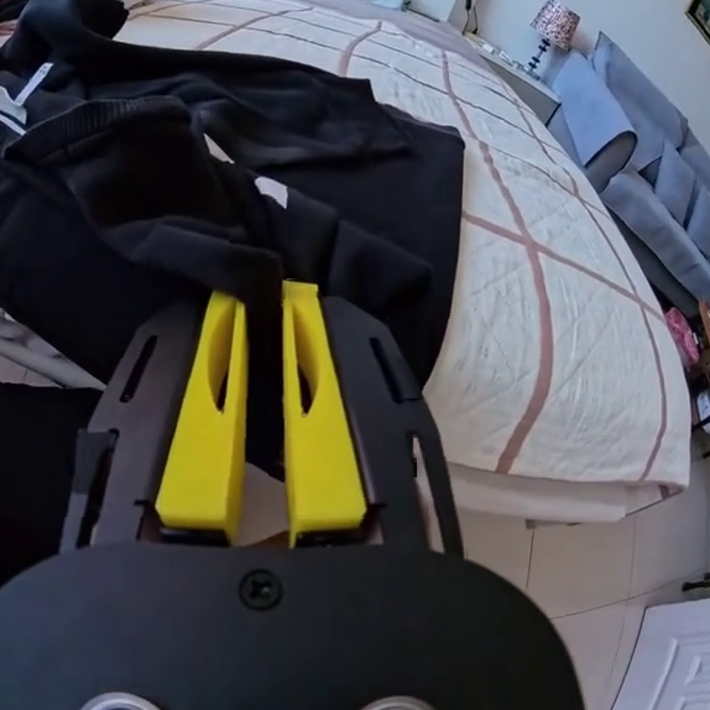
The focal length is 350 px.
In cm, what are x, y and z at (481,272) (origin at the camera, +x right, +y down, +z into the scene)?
(8.9, -5.5, 23.2)

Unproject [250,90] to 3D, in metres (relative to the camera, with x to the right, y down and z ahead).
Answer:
(-0.075, -0.217, 0.224)

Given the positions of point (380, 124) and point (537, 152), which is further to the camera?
point (537, 152)

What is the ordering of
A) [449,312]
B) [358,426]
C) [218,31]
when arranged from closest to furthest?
[358,426], [449,312], [218,31]

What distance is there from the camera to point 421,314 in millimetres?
194

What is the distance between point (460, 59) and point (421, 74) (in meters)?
0.427

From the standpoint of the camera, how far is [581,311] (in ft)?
0.853

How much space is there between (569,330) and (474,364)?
0.327 ft

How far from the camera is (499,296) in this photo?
0.753 feet

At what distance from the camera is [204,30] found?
34.1 centimetres

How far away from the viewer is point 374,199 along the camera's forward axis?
0.224m

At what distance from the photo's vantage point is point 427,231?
225 mm

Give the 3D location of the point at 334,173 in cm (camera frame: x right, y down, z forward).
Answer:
(-1.0, -12.7, 22.4)

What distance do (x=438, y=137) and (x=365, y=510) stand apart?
34.4cm

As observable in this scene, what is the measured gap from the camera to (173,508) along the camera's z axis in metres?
0.056

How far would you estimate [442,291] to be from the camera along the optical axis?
0.679 feet

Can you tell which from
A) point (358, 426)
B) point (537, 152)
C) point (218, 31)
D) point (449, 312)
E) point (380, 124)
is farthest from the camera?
point (537, 152)

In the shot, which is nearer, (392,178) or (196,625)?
(196,625)

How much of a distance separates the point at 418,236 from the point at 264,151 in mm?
123

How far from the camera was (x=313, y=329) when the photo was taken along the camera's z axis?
0.100m

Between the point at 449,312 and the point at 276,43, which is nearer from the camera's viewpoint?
the point at 449,312

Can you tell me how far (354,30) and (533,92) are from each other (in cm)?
153.3

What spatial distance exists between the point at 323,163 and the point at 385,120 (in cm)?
9.8
